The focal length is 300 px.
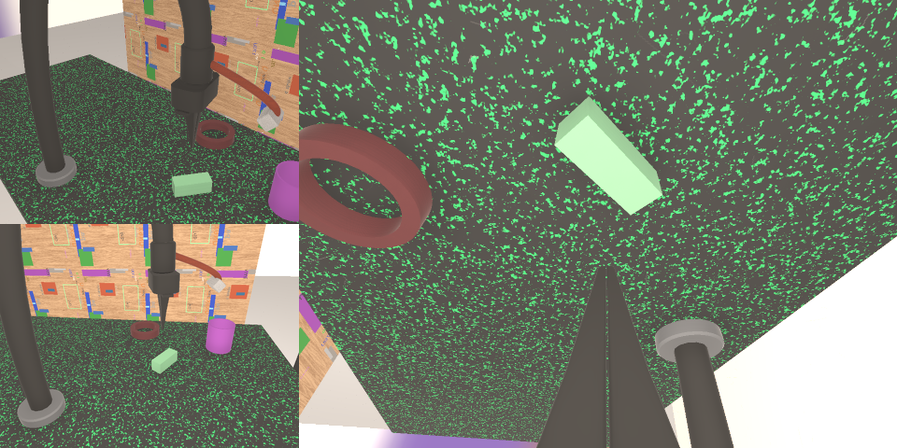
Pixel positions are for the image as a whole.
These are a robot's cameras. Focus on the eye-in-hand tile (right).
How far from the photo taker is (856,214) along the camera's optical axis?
272 mm

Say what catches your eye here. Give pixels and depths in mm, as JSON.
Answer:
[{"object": "block", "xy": [607, 156], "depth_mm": 197}]

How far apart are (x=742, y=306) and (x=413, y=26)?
408 mm

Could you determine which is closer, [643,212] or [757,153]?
[757,153]

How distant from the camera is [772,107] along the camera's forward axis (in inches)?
8.13

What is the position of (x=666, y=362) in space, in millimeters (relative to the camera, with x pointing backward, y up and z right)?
(-483, -220, 109)

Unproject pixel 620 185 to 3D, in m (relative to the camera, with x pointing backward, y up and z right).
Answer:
(-0.213, 0.027, 0.016)

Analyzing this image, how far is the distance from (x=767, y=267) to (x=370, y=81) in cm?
37.5

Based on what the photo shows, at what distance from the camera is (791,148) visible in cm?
22.7

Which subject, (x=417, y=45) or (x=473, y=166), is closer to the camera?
(x=417, y=45)

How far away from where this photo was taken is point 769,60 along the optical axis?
0.612 feet

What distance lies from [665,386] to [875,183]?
18.18 inches

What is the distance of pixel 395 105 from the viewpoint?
20.5 centimetres

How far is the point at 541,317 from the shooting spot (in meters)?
0.389

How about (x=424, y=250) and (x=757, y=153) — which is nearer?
(x=757, y=153)

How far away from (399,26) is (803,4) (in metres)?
0.227

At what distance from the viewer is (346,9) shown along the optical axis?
169mm

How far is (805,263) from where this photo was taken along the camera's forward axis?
318 mm
